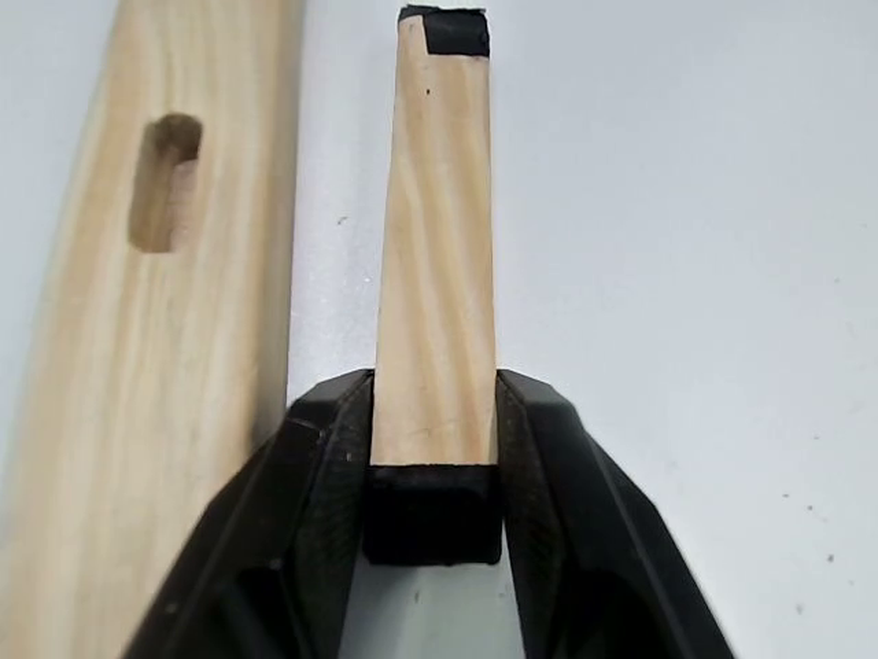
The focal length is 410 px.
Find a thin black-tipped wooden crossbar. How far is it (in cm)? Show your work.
Location: (432, 249)
Endpoints: (382, 284), (493, 284)
Apparent size = 493 − 382 = 111 px
Actual size ≈ 2.5 cm
Distance = focal length × actual size ÷ apparent size = 410 × 2.5 ÷ 111 = 9.2 cm
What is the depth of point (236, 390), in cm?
7.7
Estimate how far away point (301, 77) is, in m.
0.12
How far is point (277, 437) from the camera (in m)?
0.06
